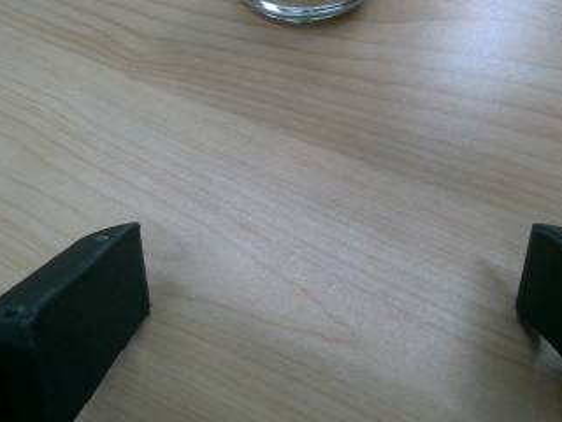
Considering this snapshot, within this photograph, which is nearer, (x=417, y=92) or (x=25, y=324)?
(x=25, y=324)

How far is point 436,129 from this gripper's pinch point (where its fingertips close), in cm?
5.0

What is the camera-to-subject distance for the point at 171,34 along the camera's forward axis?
143mm

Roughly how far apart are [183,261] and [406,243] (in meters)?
0.060

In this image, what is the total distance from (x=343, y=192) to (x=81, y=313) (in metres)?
0.072

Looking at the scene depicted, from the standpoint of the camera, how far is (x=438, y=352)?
89 millimetres

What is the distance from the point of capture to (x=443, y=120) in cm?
12.0

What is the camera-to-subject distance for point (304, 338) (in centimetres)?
9.2

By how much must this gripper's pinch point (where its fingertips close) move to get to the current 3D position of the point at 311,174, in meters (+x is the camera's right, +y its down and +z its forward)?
(-0.005, -0.019, 0.001)

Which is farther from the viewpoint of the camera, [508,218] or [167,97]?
[167,97]

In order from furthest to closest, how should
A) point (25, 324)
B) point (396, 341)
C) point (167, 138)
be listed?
point (167, 138)
point (396, 341)
point (25, 324)

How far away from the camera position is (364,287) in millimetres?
97

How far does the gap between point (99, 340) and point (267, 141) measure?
0.073 metres

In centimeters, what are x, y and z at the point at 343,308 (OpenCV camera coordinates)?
(1.6, 2.4, 9.5)

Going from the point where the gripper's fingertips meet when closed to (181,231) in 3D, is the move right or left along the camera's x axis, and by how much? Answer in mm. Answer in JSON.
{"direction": "left", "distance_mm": 41}

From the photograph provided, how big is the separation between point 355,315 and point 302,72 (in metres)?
0.084

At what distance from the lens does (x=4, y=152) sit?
12.1cm

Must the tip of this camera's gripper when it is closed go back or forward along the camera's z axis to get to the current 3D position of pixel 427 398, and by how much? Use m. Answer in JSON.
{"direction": "back", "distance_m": 0.027}

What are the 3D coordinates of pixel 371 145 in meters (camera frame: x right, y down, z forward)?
(0.028, -0.020, 0.117)

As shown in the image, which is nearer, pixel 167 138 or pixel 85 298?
pixel 85 298

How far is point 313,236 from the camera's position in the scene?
0.104 m

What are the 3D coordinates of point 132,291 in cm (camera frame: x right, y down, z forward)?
(-3.0, 1.6, 7.9)

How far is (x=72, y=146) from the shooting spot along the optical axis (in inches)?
4.76

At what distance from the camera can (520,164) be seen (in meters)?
0.112

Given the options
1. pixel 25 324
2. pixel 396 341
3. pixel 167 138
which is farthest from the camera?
pixel 167 138

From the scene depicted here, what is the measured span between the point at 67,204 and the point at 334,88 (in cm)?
9.0

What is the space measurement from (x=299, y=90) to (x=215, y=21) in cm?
4.7
